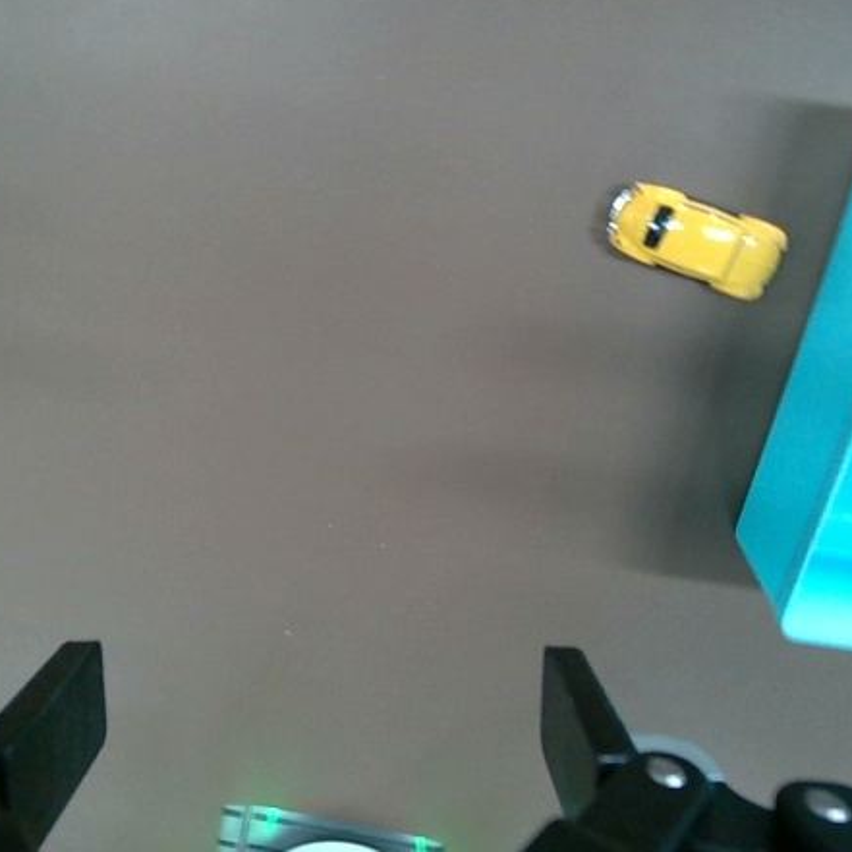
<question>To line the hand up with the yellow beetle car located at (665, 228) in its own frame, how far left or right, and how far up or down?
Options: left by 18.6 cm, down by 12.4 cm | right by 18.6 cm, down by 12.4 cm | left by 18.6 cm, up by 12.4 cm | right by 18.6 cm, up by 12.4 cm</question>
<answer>right by 18.6 cm, up by 12.4 cm</answer>
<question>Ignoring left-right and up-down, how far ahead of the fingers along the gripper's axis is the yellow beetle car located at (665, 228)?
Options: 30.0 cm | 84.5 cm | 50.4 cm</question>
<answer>30.0 cm</answer>
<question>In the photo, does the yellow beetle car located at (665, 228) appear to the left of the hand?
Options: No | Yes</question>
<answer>No</answer>
